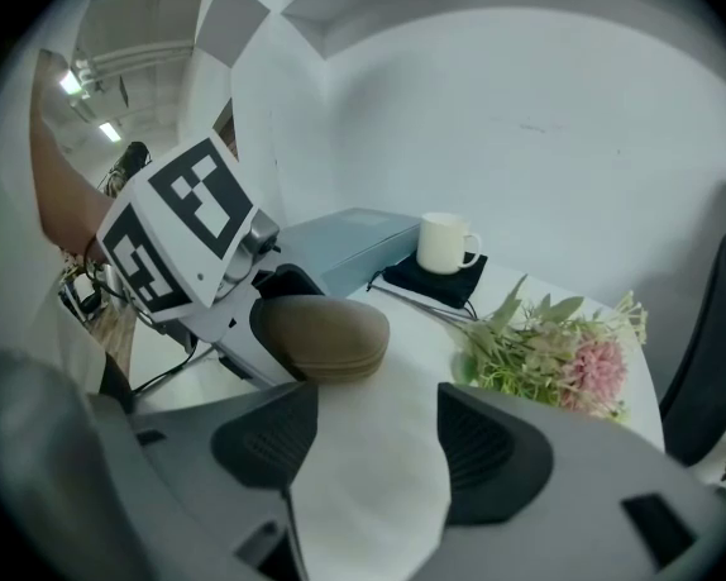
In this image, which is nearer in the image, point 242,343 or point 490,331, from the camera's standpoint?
point 242,343

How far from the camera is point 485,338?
0.157m

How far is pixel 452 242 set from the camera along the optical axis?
28.3 cm

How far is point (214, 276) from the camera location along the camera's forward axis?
3.29 inches

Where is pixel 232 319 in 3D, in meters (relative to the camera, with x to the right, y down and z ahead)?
(-0.091, 0.020, 0.118)

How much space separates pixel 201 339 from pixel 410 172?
514mm

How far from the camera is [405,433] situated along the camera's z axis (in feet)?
0.446

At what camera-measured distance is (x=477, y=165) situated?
0.318 meters

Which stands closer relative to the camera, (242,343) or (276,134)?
(242,343)

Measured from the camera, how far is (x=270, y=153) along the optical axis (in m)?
0.473

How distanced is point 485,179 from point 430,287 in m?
0.281

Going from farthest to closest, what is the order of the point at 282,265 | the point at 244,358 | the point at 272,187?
the point at 272,187 → the point at 282,265 → the point at 244,358

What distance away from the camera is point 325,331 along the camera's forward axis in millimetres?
150

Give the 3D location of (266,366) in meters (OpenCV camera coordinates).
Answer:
(-0.071, 0.055, 0.127)

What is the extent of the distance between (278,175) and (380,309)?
51.2 centimetres

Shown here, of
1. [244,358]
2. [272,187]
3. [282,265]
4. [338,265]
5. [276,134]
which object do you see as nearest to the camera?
[244,358]

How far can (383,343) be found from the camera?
15.6 centimetres

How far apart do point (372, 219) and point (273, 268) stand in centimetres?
32.6

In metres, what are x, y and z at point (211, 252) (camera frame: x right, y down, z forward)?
(-0.078, -0.019, 0.083)

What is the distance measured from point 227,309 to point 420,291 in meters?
0.255

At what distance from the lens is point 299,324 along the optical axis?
0.157m

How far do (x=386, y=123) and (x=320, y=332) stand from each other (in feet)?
1.770
